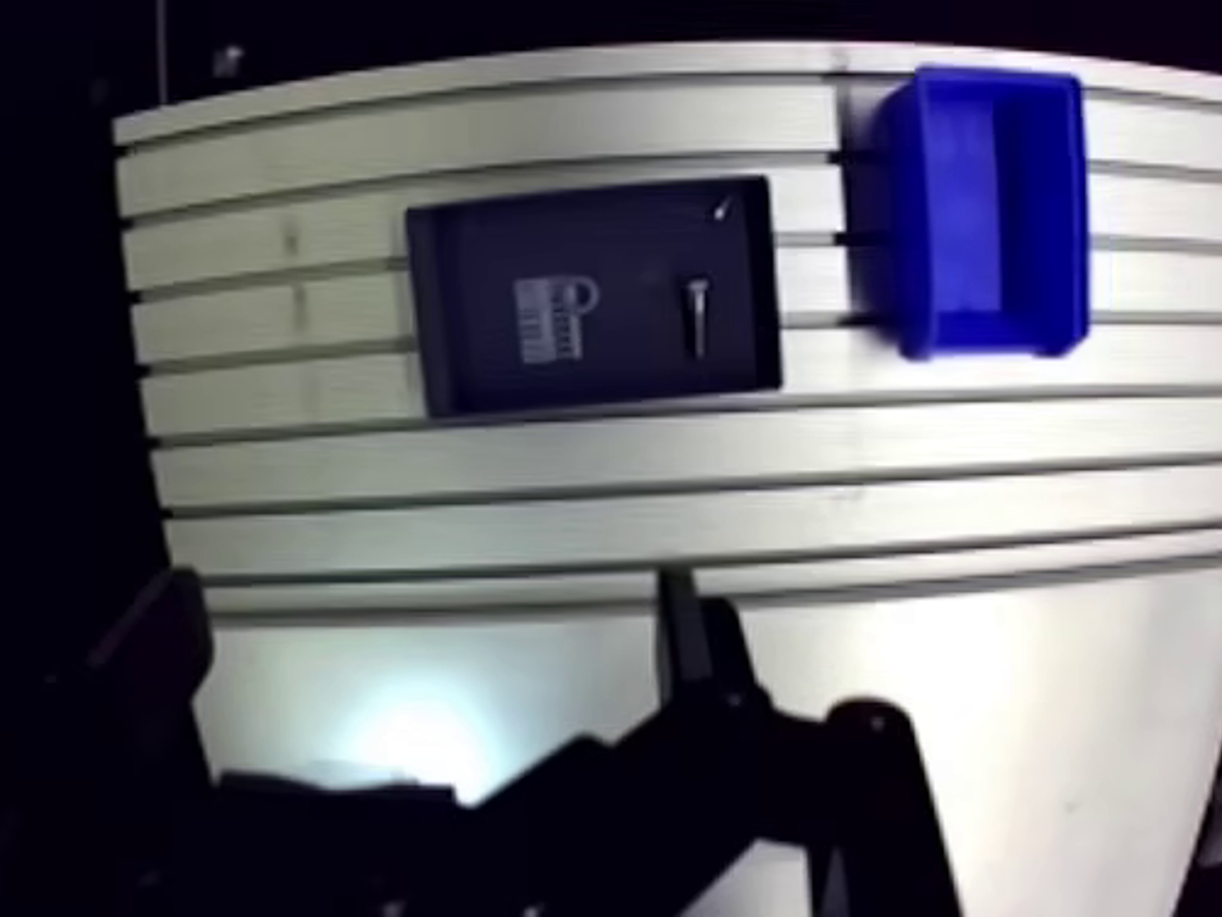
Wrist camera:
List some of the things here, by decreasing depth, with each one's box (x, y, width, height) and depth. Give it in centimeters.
black shallow tray: [407, 178, 374, 237]; 54.7 cm
blue plastic bin: [883, 68, 207, 291]; 53.2 cm

